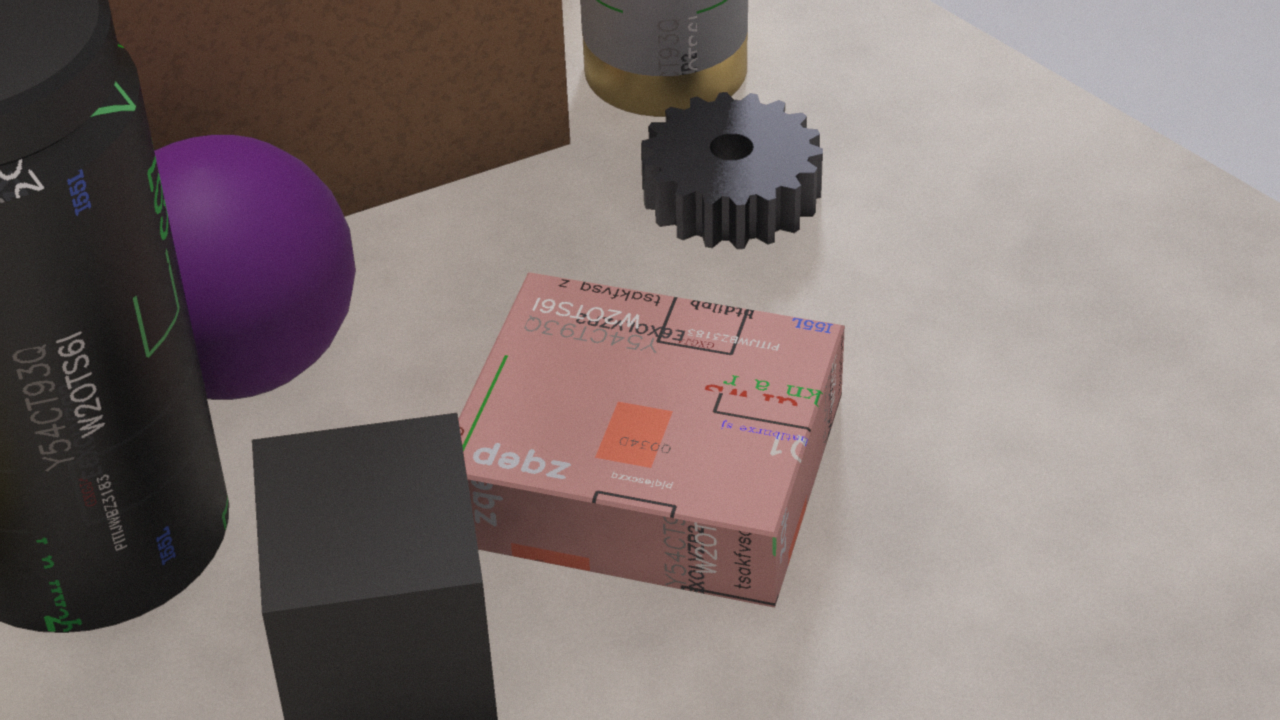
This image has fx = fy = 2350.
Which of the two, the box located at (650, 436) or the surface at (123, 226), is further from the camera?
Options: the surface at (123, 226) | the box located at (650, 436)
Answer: the box located at (650, 436)
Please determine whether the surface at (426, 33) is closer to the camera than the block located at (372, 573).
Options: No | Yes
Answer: No
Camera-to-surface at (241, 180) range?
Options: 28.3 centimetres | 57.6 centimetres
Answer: 57.6 centimetres
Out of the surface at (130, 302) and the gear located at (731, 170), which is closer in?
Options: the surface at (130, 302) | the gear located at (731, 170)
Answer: the surface at (130, 302)
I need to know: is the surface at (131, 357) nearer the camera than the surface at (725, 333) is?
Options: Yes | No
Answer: Yes
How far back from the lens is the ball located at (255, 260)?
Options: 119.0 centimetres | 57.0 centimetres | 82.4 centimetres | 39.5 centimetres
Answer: 57.0 centimetres
